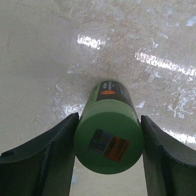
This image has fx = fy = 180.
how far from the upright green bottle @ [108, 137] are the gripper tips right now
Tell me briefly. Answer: Looks like 2.8 cm.
